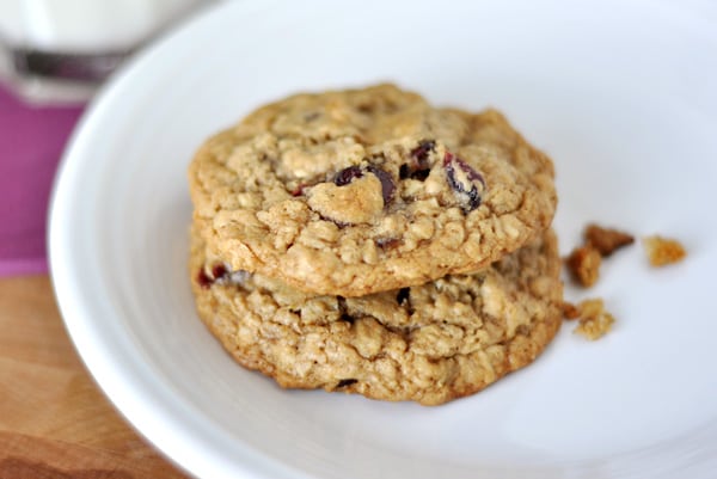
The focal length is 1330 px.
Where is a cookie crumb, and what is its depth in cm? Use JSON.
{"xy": [606, 239], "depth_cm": 31.2}
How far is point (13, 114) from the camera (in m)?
0.381
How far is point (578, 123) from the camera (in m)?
0.343
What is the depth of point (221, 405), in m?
0.268
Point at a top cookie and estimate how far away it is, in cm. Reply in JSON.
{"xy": [368, 192], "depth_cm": 27.1}
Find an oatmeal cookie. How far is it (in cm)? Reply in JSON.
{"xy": [387, 325], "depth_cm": 27.6}
